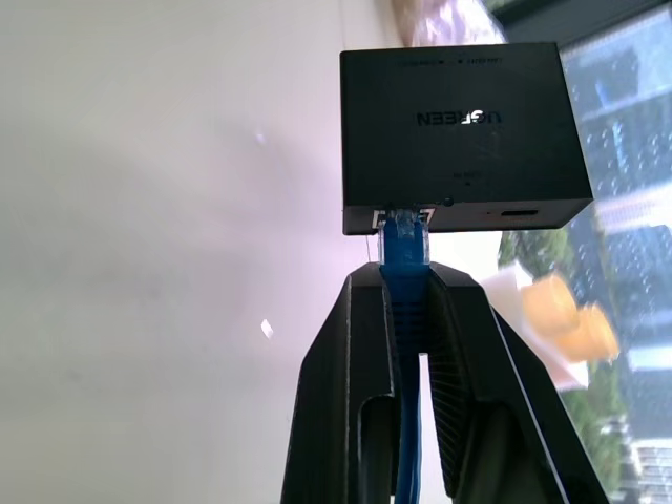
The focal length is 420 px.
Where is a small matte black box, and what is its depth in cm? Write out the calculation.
Position in the image: (460, 133)
Opposite edges: (342, 142), (576, 134)
Apparent size = sqrt((576 - 342)^2 + (142 - 134)^2) = 234 px
Real size: about 5.5 cm
Depth = focal length * real size / apparent size = 420 * 5.5 / 234 = 9.9 cm
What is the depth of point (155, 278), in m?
0.147
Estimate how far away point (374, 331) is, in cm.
6.9
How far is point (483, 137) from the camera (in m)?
0.097
